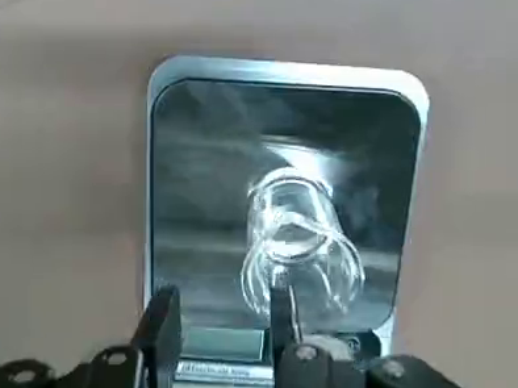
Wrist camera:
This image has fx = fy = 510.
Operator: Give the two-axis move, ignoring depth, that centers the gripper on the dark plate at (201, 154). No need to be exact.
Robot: left: 2cm, up: 3cm
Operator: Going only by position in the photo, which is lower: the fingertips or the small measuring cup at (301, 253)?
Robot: the fingertips
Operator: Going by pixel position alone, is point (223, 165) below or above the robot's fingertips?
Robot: above
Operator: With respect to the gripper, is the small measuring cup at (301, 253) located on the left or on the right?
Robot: right
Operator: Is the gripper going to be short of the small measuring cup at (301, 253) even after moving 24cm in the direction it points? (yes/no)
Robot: no
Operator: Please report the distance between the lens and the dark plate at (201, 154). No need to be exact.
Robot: roughly 27cm
